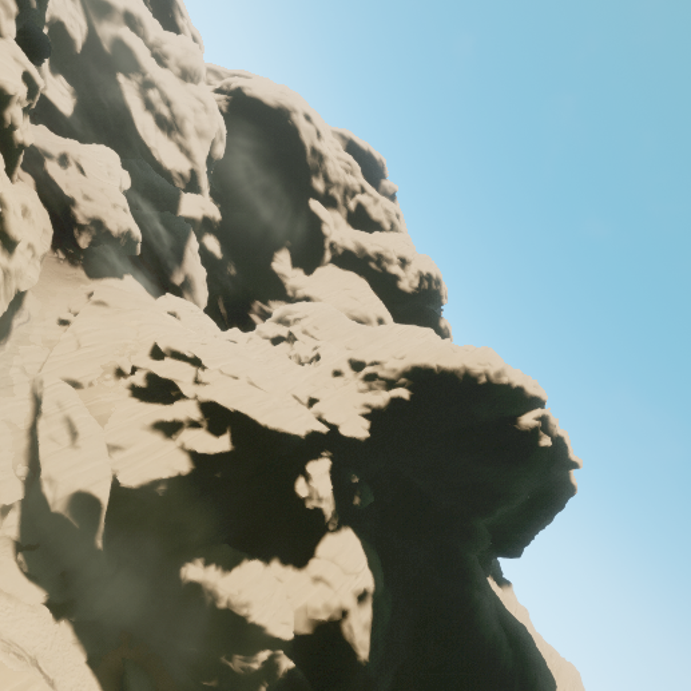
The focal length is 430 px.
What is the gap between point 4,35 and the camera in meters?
35.0

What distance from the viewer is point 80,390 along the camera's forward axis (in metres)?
37.3

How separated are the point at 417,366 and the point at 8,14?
47790 mm

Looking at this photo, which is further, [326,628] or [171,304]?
[171,304]

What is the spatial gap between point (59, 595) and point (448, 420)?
3529 centimetres

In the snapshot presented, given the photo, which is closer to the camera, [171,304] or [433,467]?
[433,467]

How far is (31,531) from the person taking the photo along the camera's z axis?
30.8 metres

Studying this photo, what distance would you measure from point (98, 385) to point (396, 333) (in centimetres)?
4495

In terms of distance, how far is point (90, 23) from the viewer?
6899 cm

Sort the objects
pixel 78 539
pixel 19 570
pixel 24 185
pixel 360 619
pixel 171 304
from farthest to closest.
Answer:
pixel 171 304 > pixel 24 185 > pixel 360 619 > pixel 78 539 > pixel 19 570

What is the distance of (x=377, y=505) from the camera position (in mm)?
45698

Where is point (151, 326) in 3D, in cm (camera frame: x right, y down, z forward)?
(-2134, -210, 4726)

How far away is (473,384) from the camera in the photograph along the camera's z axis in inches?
1754

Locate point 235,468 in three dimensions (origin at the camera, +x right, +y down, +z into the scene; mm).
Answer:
(-8958, 10056, 35502)

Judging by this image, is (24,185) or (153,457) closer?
(153,457)

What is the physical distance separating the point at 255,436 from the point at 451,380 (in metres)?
20.7

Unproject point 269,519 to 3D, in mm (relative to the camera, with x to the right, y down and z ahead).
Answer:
(-6620, 15146, 37942)

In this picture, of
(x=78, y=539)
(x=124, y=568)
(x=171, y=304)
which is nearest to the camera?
(x=78, y=539)

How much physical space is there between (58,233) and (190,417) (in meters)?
30.3

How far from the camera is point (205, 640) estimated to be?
3200 centimetres

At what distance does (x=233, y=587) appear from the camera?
3215cm

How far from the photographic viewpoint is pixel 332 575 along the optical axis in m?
36.0

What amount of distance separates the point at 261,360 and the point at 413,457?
868 inches
